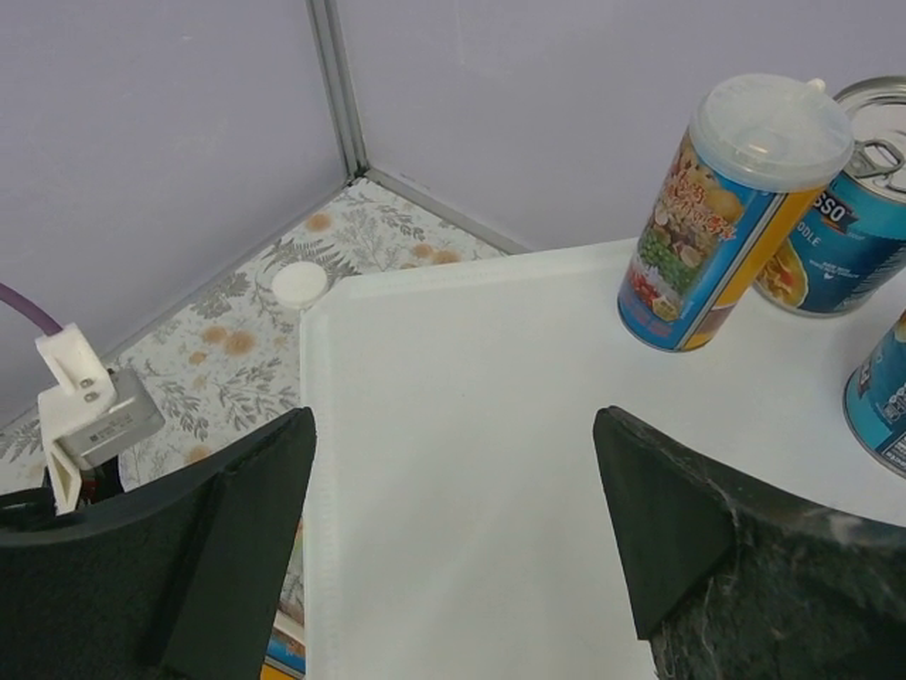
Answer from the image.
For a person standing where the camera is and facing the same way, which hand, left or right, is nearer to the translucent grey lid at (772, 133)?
right
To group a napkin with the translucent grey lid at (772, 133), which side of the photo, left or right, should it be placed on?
right
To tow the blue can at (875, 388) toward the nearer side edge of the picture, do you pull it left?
no
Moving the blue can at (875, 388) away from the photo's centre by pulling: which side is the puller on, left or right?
right
